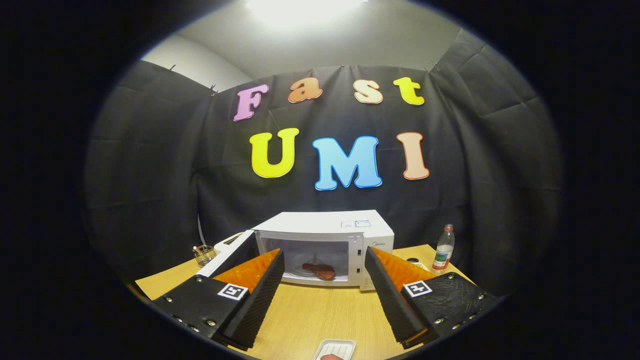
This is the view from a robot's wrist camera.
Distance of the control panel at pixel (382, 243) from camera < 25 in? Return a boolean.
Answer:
True
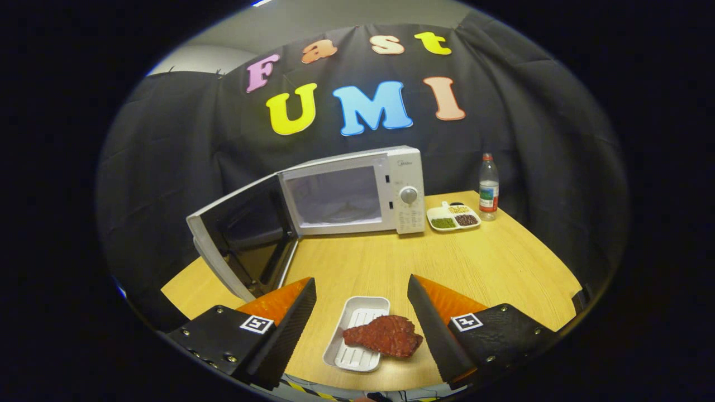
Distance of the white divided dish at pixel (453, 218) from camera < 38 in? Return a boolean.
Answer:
True
